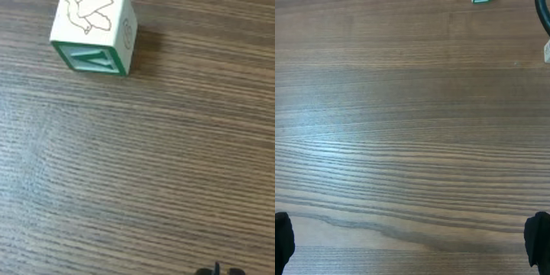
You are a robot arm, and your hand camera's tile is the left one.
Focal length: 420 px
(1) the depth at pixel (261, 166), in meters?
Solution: Approx. 0.190m
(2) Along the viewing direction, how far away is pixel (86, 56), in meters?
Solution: Approx. 0.204m
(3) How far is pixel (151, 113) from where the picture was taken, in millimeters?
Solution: Approx. 209mm
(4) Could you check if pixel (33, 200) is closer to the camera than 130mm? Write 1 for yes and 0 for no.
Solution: 0
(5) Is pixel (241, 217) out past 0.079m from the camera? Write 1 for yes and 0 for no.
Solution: 1
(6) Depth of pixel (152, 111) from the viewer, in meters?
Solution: Approx. 0.209m
